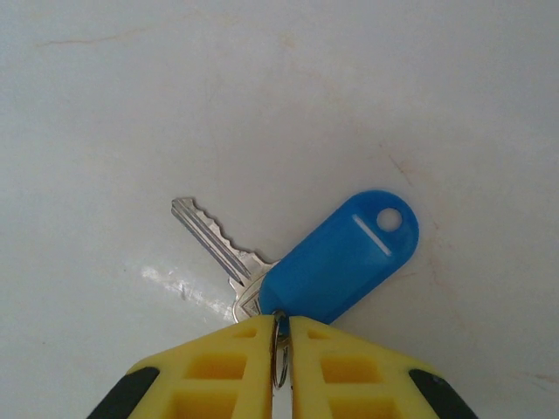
Where in the image do you see a flat silver key, and how far from the camera (in inches)? If something is missing from the image, reply absent. <214, 245>, 4 inches
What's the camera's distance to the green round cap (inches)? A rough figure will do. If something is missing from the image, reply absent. absent
